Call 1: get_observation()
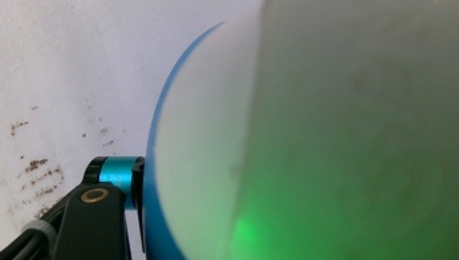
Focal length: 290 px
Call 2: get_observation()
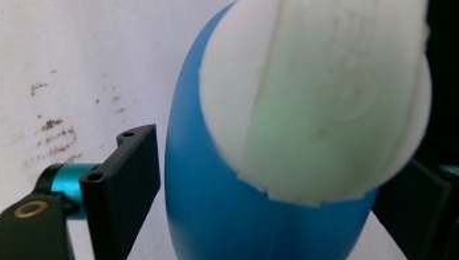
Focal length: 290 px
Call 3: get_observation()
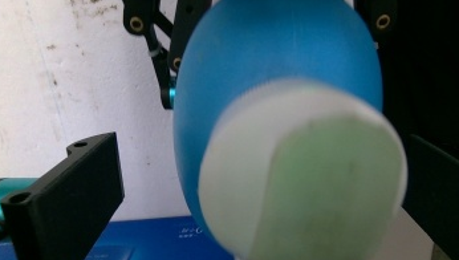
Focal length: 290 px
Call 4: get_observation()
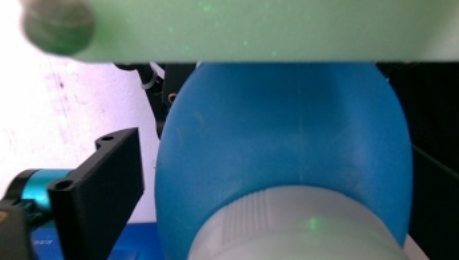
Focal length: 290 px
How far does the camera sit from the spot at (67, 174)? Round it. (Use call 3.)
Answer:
Around 7 centimeters.
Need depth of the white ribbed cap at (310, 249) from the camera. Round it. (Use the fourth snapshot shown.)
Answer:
Around 5 centimeters.
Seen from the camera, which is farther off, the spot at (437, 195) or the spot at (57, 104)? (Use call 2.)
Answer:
The farther one is the spot at (57, 104).
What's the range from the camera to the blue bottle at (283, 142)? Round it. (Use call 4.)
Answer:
Maybe 6 centimeters.
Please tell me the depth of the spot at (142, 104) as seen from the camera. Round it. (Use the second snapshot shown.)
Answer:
Somewhere near 23 centimeters.
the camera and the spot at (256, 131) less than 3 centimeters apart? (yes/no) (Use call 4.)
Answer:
No.
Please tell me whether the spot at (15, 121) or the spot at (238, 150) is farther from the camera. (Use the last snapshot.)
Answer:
That's the spot at (15, 121).
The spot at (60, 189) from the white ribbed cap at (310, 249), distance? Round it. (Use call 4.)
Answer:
roughly 6 centimeters
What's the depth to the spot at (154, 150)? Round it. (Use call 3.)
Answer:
It's about 29 centimeters away.
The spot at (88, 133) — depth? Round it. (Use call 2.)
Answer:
Somewhere near 23 centimeters.
